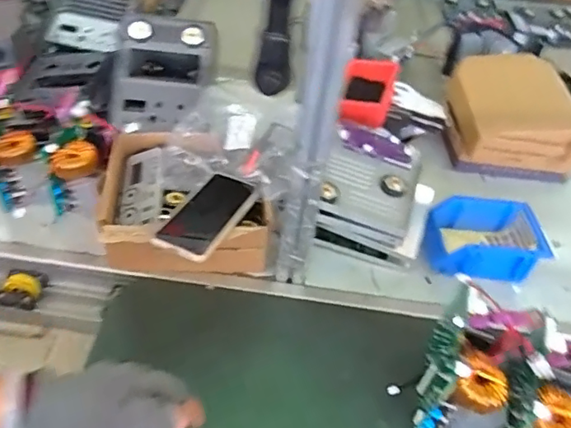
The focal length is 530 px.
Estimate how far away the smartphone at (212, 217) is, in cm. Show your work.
Edge pixels: (175, 251), (245, 181)
Actual size across the view ≈ 12.7 cm
Apparent size = sqrt((245 - 175)^2 + (251 - 181)^2) = 99 px
Distance = focal length * actual size / apparent size = 530 * 12.7 / 99 = 68.0 cm
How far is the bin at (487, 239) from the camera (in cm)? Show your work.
Edge pixels: (422, 239), (554, 255)
Actual size across the view ≈ 19.6 cm
Apparent size = sqrt((554 - 422)^2 + (255 - 239)^2) = 133 px
Distance = focal length * actual size / apparent size = 530 * 19.6 / 133 = 78.1 cm
